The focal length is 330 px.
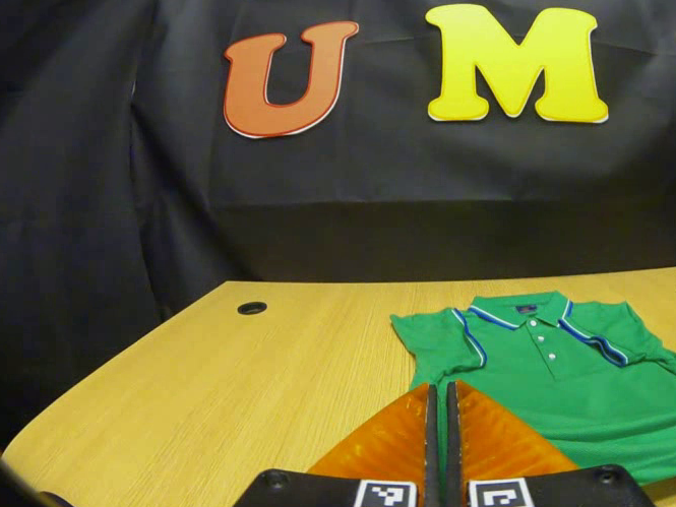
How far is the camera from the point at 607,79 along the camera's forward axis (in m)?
0.369

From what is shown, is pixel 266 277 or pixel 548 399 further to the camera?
pixel 266 277

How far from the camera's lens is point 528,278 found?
20.98 inches

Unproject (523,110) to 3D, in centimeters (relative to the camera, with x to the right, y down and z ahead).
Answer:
(30.5, -29.8, 45.7)

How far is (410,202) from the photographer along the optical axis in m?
0.558

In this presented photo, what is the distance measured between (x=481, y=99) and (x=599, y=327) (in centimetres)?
47.7

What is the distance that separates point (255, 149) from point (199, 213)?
19.9 cm

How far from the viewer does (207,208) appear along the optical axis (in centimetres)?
66.4

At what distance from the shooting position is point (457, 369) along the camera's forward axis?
31.7 centimetres

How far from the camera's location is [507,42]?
42.8cm

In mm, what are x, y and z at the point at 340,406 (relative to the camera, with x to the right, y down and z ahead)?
(-9, 173, 298)

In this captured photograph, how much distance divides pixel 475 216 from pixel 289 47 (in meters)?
0.565

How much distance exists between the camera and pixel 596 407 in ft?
0.657

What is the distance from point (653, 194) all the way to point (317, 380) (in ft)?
2.278

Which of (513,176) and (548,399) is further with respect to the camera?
(513,176)

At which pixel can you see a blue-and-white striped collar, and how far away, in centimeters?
(494, 317), 40.2 centimeters

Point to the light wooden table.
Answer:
[223,403]

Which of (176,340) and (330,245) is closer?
(176,340)

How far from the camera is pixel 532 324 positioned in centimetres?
36.8
